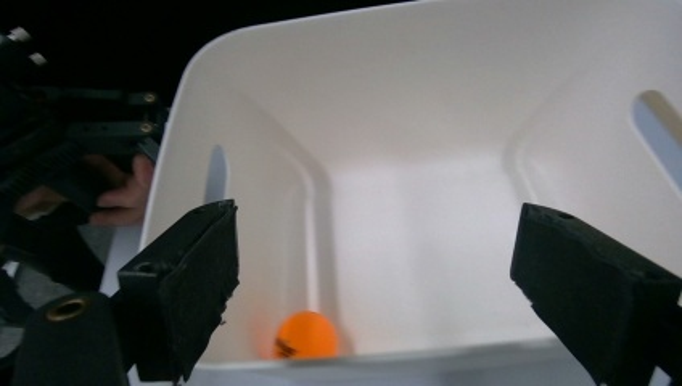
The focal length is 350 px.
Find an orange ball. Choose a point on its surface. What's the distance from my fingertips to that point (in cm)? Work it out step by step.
Where the fingertips would meet: pixel (368, 213), depth ≈ 11.2 cm
Orange ball: pixel (306, 341), depth ≈ 24.3 cm
Forward = object depth - fingertip depth = 24.3 - 11.2 = 13.1 cm
Right of the fingertips ≈ -3.3 cm
Down from the fingertips ≈ 9.7 cm
Total distance = sqrt(forward^2 + right^2 + down^2) = sqrt(13.1^2 + (-3.3)^2 + 9.7^2) = 16.6 cm
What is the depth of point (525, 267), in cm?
9.4
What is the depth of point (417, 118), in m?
0.274
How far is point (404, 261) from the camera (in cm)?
27.3
